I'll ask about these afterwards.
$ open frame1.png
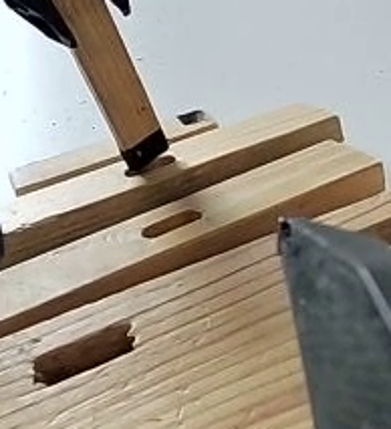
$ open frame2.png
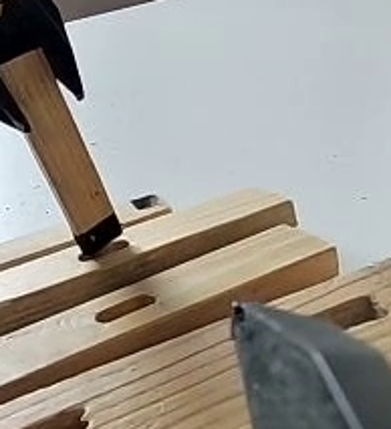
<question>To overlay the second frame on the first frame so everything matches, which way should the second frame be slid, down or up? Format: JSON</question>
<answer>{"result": "up"}</answer>
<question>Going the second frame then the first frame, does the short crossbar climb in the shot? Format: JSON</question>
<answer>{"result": "yes"}</answer>
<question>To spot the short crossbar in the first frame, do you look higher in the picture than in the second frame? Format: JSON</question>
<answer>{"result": "yes"}</answer>
